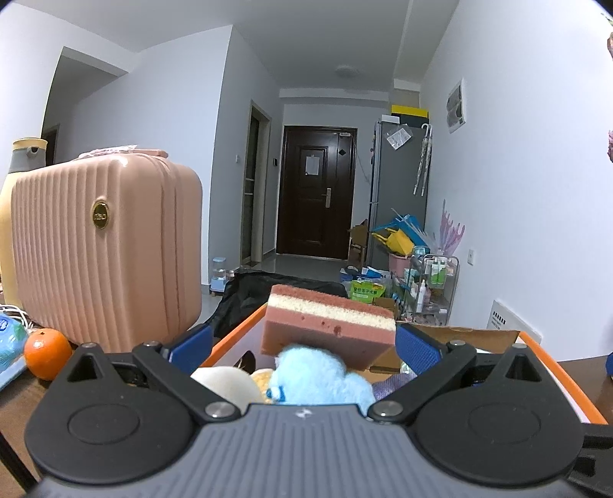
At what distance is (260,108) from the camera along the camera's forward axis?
10.807 feet

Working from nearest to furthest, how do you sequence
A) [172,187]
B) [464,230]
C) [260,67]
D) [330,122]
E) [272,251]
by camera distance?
[172,187] → [464,230] → [260,67] → [330,122] → [272,251]

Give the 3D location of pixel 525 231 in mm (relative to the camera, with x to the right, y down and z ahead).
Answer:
(883, -98, 899)

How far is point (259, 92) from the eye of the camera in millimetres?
3171

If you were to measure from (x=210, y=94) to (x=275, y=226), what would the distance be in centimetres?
260.2

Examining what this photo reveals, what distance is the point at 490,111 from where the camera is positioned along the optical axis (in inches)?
45.08

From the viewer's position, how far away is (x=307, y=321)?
0.195 m

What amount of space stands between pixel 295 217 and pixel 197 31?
10.228ft

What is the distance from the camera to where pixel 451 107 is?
1692 millimetres

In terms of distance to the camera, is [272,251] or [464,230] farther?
[272,251]

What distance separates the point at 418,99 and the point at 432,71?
69.4cm

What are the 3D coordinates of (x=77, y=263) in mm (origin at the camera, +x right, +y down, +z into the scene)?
(-239, 8, 232)

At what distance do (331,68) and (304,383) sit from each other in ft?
12.742

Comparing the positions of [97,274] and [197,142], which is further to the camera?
[197,142]

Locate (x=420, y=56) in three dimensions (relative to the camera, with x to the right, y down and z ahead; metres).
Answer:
(1.171, -2.034, 2.221)

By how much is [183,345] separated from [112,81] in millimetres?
3824

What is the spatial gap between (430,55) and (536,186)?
2.227 meters

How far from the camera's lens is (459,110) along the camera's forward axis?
156.4 cm

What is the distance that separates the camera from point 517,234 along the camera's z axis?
963mm

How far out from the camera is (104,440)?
0.126 ft

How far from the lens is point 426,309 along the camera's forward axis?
1.737 metres

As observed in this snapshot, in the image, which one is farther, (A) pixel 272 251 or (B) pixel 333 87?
(A) pixel 272 251

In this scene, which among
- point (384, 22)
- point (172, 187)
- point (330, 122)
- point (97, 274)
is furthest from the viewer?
point (330, 122)
